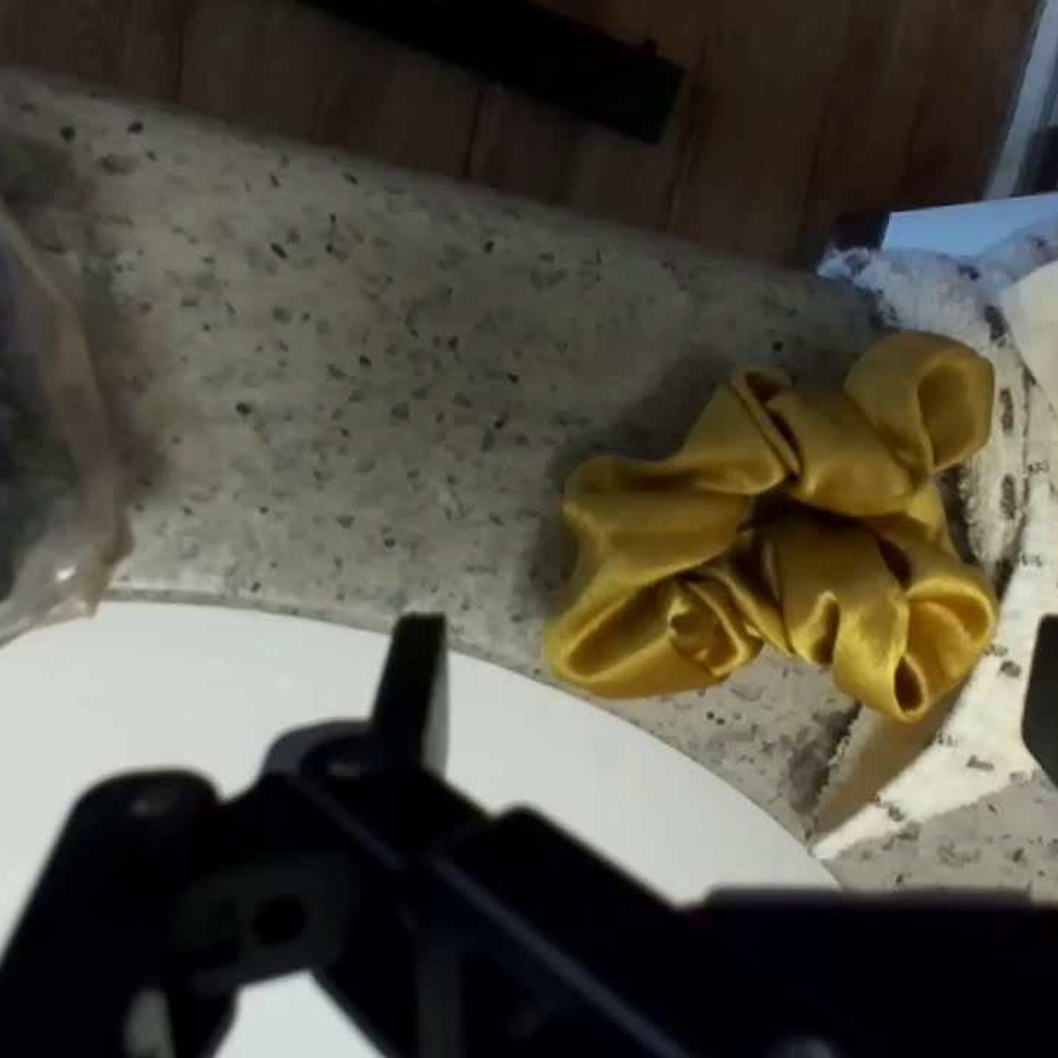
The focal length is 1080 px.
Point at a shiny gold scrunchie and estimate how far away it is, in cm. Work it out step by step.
Position in the image: (769, 538)
Opposite edges: (564, 500), (947, 529)
Size in the image = √((947 - 564)² + (529 - 500)²) = 384 px
Actual size ≈ 8.3 cm
Depth = focal length · actual size / size in the image = 1080 · 8.3 / 384 = 23.3 cm
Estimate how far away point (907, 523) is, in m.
0.225
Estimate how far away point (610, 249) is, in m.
0.230
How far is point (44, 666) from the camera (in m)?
0.232
